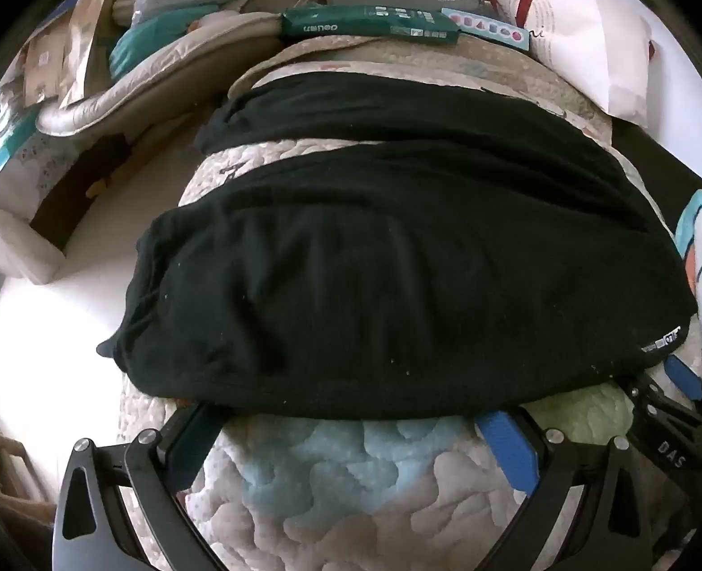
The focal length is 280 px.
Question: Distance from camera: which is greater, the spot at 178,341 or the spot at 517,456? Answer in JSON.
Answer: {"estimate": "spot at 178,341"}

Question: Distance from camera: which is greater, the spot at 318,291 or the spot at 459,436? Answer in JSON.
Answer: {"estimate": "spot at 318,291"}

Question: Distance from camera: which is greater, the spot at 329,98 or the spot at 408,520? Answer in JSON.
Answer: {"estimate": "spot at 329,98"}

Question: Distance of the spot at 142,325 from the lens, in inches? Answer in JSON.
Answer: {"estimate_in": 4.4}

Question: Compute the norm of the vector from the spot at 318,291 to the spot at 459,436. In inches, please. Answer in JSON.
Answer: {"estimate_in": 3.2}

